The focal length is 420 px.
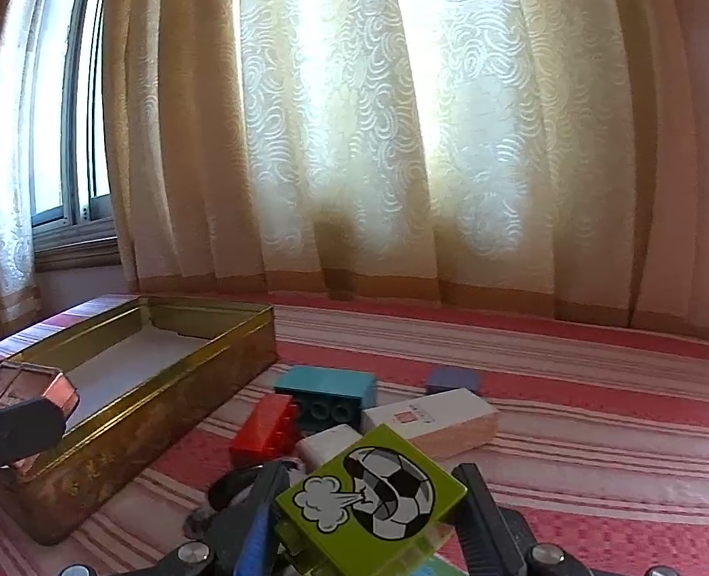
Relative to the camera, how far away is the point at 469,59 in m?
0.438

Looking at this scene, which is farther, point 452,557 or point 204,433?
point 204,433

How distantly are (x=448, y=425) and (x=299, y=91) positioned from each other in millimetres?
514

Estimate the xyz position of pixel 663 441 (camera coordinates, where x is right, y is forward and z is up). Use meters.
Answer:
(0.227, 0.226, -0.100)

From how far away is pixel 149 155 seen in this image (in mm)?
604

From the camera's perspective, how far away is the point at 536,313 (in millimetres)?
496

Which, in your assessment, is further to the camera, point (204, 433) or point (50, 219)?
point (50, 219)

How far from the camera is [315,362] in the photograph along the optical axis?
0.383 meters

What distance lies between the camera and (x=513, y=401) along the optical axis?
29.5 centimetres

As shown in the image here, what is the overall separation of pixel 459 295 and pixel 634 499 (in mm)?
375

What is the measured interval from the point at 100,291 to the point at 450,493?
940mm

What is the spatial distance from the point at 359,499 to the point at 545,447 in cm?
19.8

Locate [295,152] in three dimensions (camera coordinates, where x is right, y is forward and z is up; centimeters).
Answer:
(-8.1, 54.7, 18.8)

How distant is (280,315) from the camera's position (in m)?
0.530

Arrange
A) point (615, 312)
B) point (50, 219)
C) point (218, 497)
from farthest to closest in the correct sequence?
1. point (50, 219)
2. point (615, 312)
3. point (218, 497)

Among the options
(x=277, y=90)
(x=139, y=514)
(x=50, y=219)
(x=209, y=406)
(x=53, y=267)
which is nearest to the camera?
(x=139, y=514)

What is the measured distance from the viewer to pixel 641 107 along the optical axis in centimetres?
37.6

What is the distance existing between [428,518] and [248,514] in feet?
0.138

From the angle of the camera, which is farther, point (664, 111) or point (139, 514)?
point (664, 111)

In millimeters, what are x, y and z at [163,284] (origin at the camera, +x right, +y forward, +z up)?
(-338, 687, 16)

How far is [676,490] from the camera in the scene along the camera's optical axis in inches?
6.86

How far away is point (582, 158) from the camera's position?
436mm

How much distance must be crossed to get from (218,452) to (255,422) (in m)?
0.046
